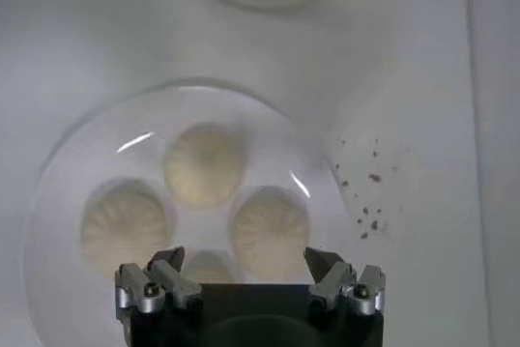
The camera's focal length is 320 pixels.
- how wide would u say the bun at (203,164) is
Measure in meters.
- 0.086 m.
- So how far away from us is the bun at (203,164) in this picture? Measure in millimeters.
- 336 mm.
